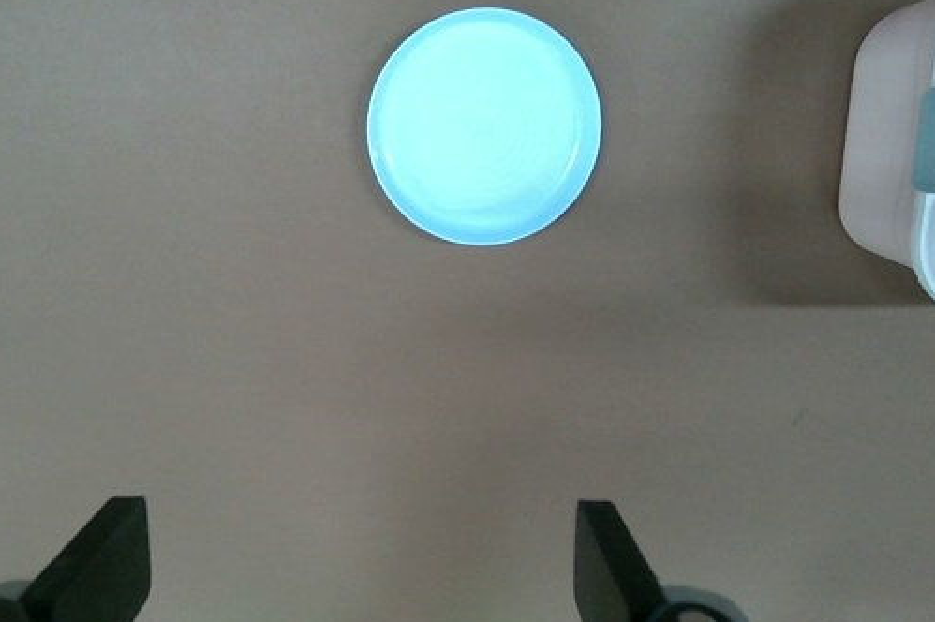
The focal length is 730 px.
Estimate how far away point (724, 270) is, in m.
0.620
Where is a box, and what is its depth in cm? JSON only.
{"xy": [934, 156], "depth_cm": 44.7}
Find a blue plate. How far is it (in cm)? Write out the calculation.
Pixel: (484, 128)
Endpoints: (484, 8), (484, 244)
Apparent size = 244 - 8 = 236 px
Actual size ≈ 18.6 cm
Distance from the camera = focal length · actual size / apparent size = 730 · 18.6 / 236 = 57.5 cm
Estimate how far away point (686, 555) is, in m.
0.678
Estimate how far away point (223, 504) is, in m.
0.665
